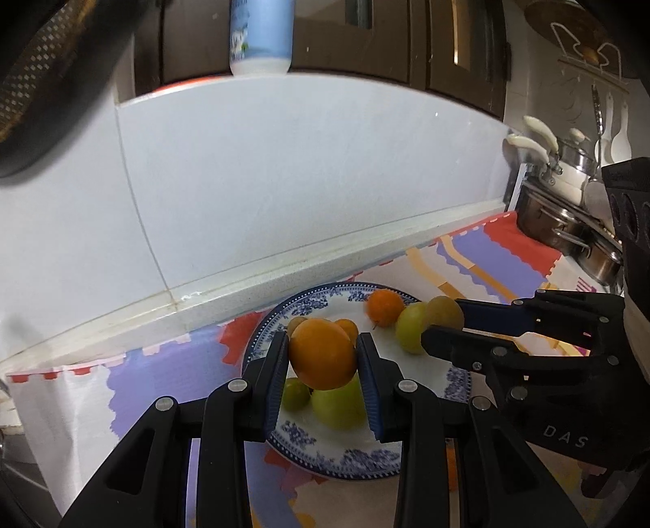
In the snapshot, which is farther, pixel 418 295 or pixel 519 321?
pixel 418 295

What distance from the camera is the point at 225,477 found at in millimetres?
41

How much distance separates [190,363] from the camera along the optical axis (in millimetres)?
220

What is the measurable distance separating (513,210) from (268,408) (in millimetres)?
686

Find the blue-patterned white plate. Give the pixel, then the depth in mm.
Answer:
[309,451], 156 mm

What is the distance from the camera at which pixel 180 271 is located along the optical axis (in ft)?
0.727

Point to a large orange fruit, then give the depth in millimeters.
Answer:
[321,358], 104 millimeters

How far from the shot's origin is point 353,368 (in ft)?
0.354

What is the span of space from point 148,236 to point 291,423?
0.670ft

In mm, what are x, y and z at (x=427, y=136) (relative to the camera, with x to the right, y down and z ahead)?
(143, -188, 277)

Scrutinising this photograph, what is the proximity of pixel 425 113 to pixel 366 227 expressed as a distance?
7.03 inches

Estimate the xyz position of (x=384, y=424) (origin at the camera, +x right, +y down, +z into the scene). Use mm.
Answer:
(19, 45, 65)

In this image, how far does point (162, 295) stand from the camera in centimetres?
22.2

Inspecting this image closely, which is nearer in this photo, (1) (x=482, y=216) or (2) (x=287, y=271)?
(2) (x=287, y=271)

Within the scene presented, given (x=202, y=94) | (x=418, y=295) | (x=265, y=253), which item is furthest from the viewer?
(x=418, y=295)

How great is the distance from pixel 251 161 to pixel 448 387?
0.902 feet

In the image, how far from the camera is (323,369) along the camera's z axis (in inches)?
4.06

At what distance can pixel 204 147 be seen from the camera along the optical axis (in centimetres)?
17.0

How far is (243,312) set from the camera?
269mm
